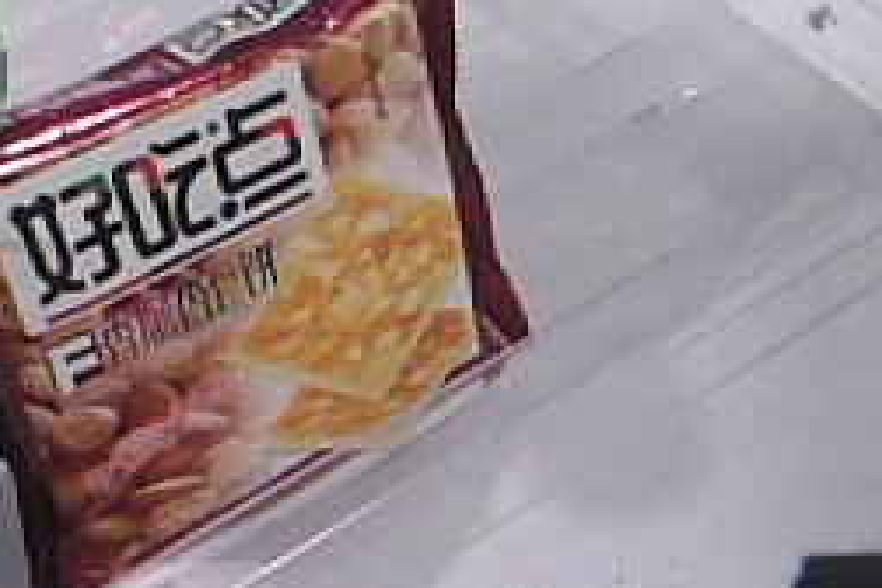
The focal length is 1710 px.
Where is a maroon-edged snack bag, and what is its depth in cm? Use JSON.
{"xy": [215, 271], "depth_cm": 39.3}
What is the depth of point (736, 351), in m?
0.491
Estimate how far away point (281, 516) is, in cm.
45.0
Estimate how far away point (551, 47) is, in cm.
58.6
